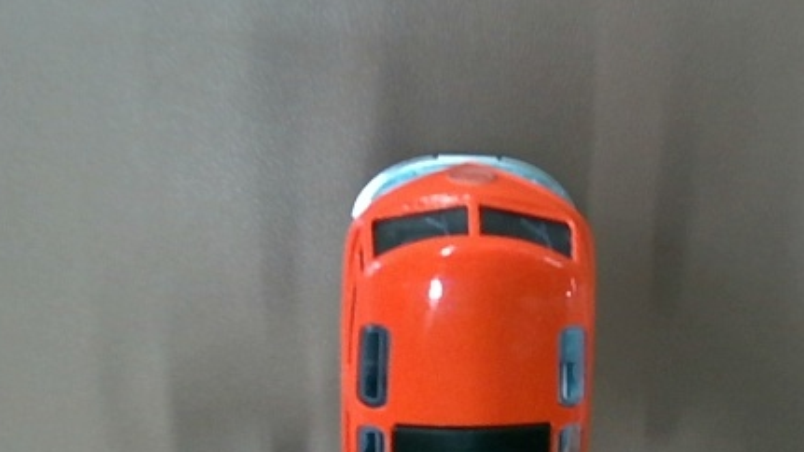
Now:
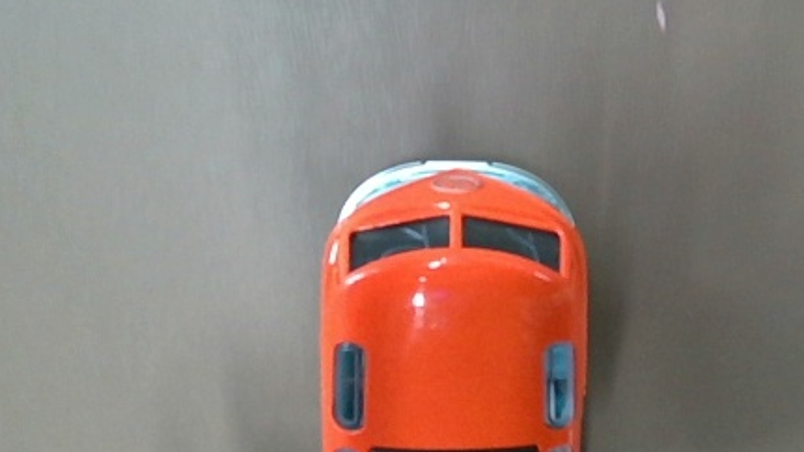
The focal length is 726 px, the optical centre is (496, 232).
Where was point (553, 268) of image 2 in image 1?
moved
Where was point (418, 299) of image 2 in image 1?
moved
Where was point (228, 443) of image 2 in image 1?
out of view
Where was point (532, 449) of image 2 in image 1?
moved
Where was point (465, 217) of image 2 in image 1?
moved
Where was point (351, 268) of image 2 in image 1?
moved
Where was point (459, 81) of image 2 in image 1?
out of view
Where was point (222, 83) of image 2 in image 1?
out of view
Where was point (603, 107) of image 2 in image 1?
out of view
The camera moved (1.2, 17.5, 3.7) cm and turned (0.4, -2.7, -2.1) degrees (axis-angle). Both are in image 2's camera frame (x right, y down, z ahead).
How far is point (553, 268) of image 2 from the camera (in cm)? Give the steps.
In image 1: it moved, so can't triangulate
Estimated depth: about 12.3 cm
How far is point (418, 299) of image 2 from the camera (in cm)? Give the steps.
In image 1: it moved, so can't triangulate
Estimated depth: about 11.7 cm
